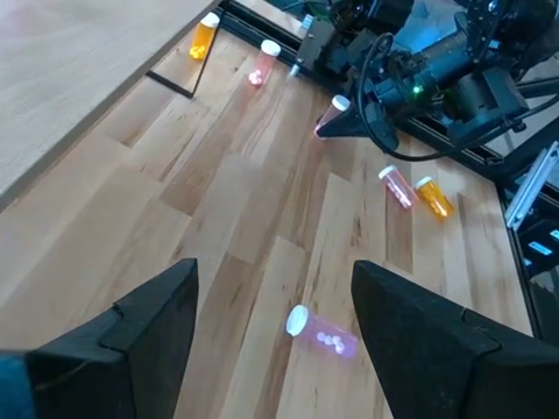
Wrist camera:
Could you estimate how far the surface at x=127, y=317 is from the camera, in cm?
6.7 centimetres
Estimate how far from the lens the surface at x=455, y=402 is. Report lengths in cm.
6.8 centimetres
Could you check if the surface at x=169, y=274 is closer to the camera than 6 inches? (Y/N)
Y
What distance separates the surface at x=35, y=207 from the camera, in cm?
30.1 centimetres
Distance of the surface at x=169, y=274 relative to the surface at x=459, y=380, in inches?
2.5 inches
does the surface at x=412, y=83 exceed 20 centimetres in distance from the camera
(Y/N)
Y
